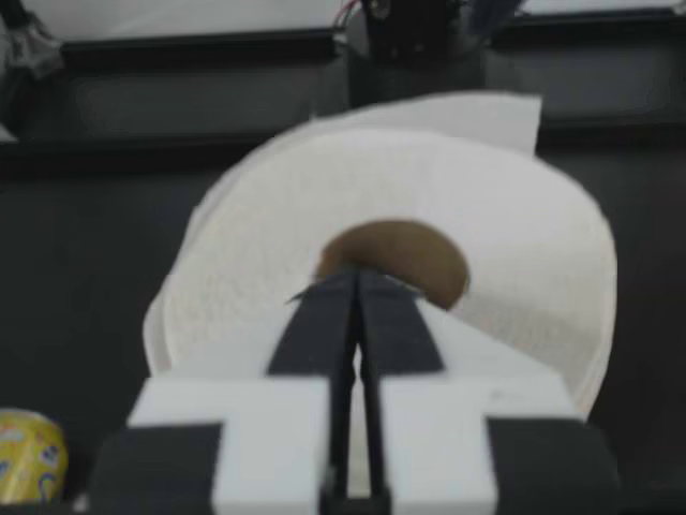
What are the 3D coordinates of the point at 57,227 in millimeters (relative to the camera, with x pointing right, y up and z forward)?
(-237, 20, 527)

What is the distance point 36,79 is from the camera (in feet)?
2.029

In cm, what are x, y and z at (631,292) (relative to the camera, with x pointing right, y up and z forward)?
(17.6, -2.6, 44.9)

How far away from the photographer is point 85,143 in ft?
1.891

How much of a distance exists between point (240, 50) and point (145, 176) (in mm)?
158

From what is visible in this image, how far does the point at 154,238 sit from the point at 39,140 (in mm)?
170

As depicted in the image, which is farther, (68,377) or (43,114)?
(43,114)

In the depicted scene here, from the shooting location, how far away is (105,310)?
0.473 m

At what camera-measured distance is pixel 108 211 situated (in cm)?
53.2

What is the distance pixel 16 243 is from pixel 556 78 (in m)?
0.458

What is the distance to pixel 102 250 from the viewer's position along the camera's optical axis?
0.509 metres

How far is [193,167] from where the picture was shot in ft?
1.796

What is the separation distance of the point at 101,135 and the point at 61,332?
20.2 cm

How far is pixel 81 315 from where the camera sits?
0.472 metres

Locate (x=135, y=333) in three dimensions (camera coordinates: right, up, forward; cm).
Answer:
(-15.3, -5.3, 45.8)

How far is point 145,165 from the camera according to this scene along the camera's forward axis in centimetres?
55.3

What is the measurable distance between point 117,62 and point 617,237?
46.3 cm

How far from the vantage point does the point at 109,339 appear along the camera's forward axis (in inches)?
17.99

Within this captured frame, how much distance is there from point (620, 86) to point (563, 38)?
2.80 inches
